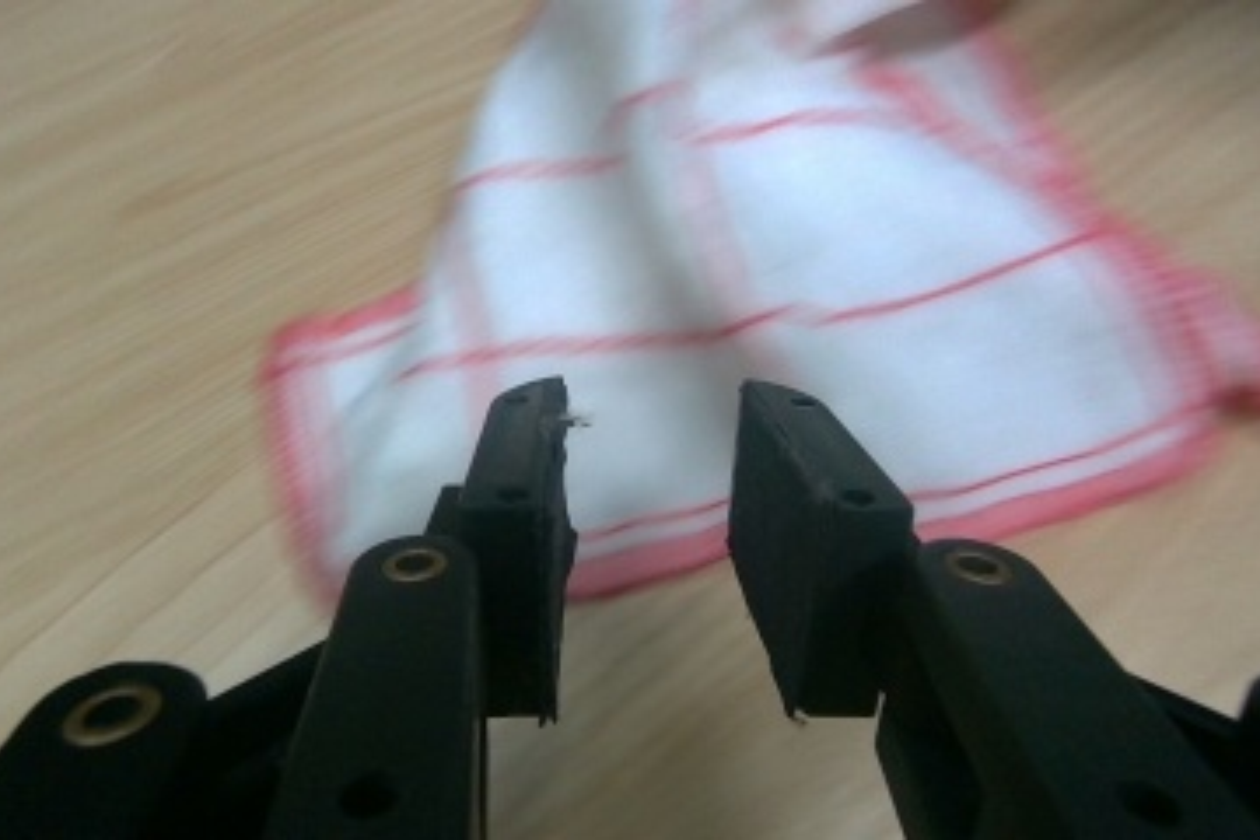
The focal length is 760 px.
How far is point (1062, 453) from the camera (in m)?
0.148
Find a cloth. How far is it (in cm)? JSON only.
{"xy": [768, 201], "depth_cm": 17.6}
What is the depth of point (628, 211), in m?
0.180
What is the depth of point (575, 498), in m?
0.149
